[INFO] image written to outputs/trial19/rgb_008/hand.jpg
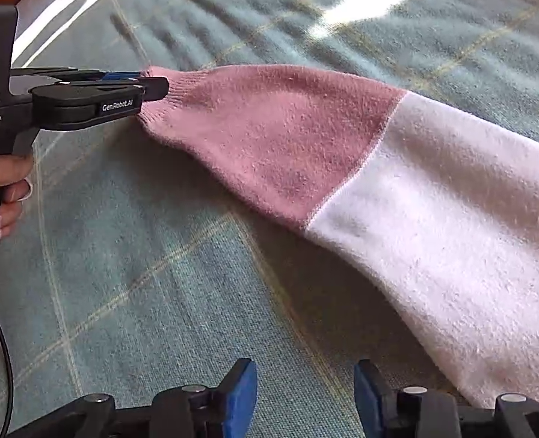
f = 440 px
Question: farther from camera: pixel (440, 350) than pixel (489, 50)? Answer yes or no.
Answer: no

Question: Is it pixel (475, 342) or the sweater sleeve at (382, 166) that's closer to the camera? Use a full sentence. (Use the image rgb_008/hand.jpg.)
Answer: From the camera's viewpoint, the closer of pixel (475, 342) and the sweater sleeve at (382, 166) is pixel (475, 342).

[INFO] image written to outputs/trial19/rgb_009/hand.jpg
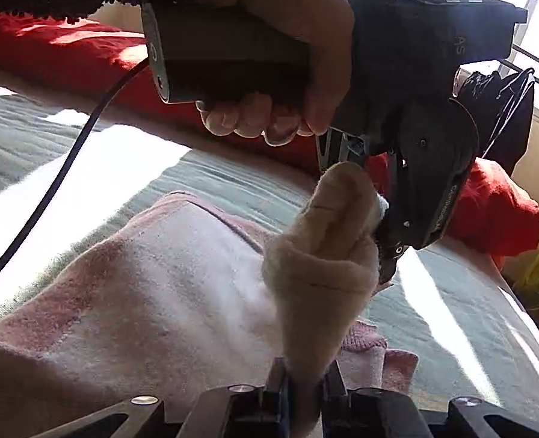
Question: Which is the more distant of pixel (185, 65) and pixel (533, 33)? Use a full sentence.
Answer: Of pixel (185, 65) and pixel (533, 33), the one sitting further away is pixel (533, 33).

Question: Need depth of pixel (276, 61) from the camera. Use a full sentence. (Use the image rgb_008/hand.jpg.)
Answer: Relative to the camera, pixel (276, 61) sits at a depth of 33 centimeters.

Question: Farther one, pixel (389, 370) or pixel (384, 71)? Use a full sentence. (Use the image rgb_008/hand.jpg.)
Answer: From the camera's viewpoint, the farther of pixel (389, 370) and pixel (384, 71) is pixel (384, 71).

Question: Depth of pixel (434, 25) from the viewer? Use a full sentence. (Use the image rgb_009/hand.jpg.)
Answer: Pixel (434, 25) lies at roughly 17 centimeters from the camera.

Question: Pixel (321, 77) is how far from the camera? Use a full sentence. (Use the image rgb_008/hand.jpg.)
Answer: Pixel (321, 77) appears at a camera distance of 30 centimeters.

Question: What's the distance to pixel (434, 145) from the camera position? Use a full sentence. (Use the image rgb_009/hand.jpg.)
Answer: The z-distance from the camera to pixel (434, 145) is 20 centimeters.

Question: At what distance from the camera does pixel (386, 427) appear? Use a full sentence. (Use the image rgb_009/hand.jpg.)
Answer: In camera coordinates, pixel (386, 427) has a depth of 8 centimeters.

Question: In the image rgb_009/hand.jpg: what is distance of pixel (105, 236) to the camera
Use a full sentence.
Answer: The z-distance from the camera to pixel (105, 236) is 38 centimeters.

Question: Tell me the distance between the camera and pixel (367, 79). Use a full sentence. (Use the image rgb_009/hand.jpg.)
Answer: Judging by eye, pixel (367, 79) is 19 centimeters from the camera.

